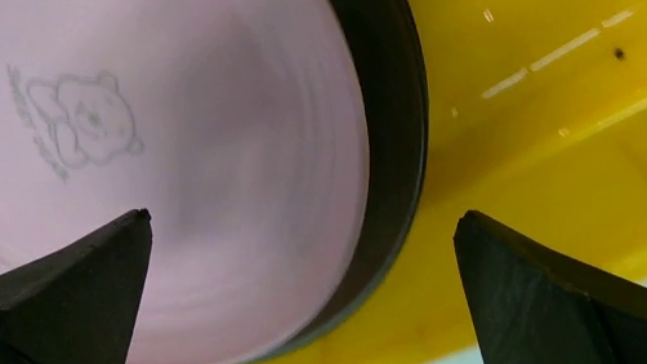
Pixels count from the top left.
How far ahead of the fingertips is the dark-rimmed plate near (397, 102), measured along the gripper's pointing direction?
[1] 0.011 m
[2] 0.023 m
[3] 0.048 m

2

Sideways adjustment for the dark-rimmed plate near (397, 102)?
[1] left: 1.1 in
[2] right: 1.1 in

2

